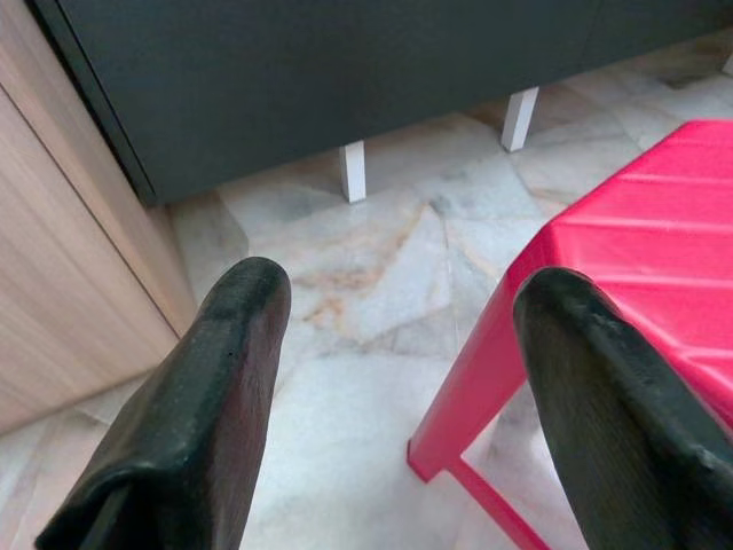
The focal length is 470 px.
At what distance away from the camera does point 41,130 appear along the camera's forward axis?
36.7 cm

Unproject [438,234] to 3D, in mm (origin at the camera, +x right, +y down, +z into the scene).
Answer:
(134, -83, 911)

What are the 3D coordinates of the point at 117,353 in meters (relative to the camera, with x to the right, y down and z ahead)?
(-0.324, 0.099, 0.588)

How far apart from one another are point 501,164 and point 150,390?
1069mm

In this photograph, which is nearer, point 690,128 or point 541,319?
point 541,319

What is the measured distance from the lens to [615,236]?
291 millimetres

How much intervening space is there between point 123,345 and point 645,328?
57.1 cm

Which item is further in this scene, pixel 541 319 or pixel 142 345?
pixel 142 345

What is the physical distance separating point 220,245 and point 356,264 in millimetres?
271

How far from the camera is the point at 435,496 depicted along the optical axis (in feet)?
2.016

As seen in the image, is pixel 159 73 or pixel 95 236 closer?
pixel 95 236

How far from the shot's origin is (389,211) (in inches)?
37.50

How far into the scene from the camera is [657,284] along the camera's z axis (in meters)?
0.265

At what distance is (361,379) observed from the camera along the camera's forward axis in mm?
722

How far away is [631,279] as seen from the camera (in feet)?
0.879

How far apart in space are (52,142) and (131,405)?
410 millimetres

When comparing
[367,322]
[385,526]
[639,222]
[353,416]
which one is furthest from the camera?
[367,322]

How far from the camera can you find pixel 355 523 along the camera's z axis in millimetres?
597

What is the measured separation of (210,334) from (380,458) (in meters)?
0.629

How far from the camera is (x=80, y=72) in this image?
49.7 cm

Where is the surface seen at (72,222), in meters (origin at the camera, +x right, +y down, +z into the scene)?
(-0.281, -0.051, 0.432)

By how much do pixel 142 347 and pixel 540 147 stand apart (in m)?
0.935

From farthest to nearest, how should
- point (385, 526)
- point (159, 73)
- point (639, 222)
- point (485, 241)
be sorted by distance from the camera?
point (485, 241) > point (385, 526) > point (159, 73) > point (639, 222)
